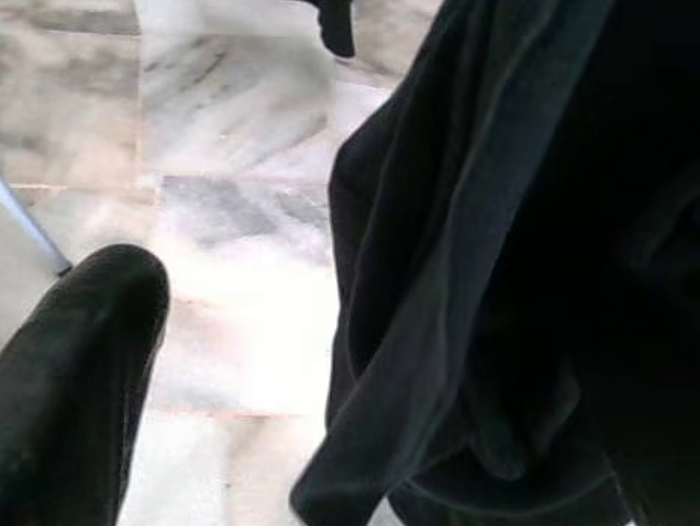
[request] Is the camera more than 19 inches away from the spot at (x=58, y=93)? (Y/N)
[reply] Y
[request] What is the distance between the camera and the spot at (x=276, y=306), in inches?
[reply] 33 inches
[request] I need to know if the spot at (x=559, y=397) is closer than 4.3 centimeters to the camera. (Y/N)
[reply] N
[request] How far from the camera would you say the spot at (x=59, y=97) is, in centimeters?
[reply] 101 centimeters
